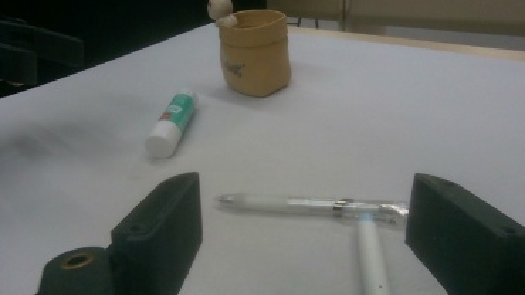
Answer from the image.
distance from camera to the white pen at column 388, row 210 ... 20 cm
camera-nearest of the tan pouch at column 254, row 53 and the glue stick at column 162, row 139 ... the glue stick
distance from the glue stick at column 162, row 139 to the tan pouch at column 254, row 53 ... 14 cm
